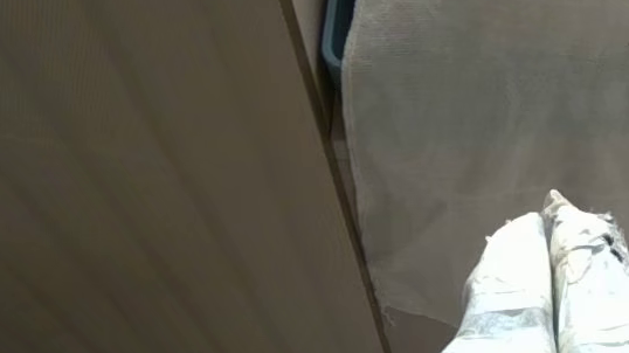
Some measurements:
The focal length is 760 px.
Depth estimate for pixel column 132, row 338, please. (in mm) A rough figure will do. Answer: Roughly 567 millimetres.
Does pixel column 330, row 13 fall at a range of less than 900 millimetres from the camera? Answer: Yes.
From the camera, how far is pixel column 423, row 70? (in mm) A rough figure will do. Answer: Roughly 358 millimetres.
